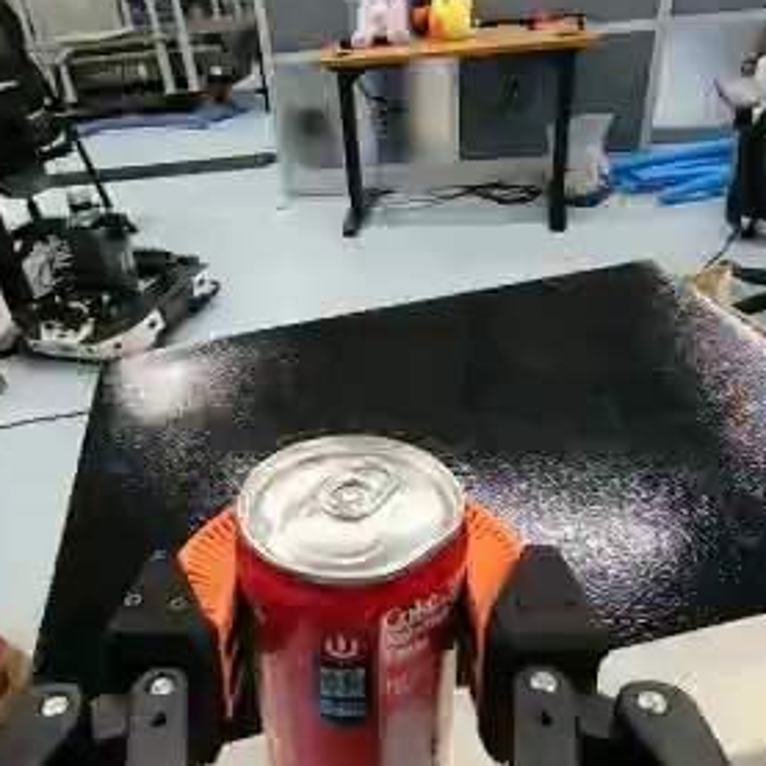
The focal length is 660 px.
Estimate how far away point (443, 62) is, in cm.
287.9
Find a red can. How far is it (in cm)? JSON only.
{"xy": [355, 535], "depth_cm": 15.3}
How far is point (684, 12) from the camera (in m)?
2.723
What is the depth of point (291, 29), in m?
2.854
